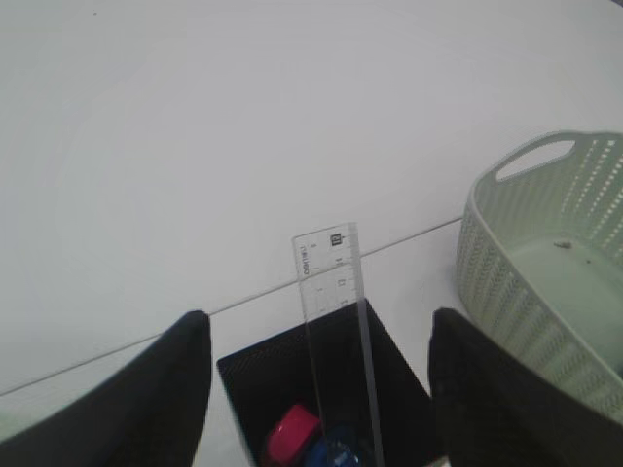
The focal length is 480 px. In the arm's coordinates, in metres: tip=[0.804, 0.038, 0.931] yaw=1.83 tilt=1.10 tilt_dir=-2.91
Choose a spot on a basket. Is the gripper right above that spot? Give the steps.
Basket: pixel (539, 258)
Where the gripper would land: (305, 458)
Offset right in the image: about 0.177 m
Offset up in the image: about 0.166 m
Image right, in the arm's axes = (cos(yaw), sin(yaw)) = (cos(1.83), sin(1.83)) = (-0.256, 0.967)
Image up, in the arm's axes = (-sin(yaw), cos(yaw)) = (-0.967, -0.256)
Move = offset right * image right + offset up * image up = 0.177 * (-0.256, 0.967) + 0.166 * (-0.967, -0.256) = (-0.206, 0.129) m
New position = tip + move = (0.804, 0.038) + (-0.206, 0.129) = (0.598, 0.167) m
Length of the move = sqrt((-0.206)^2 + 0.129^2) = 0.243 m
Lined up (within 0.02 m)? 0.243 >= 0.02, so no
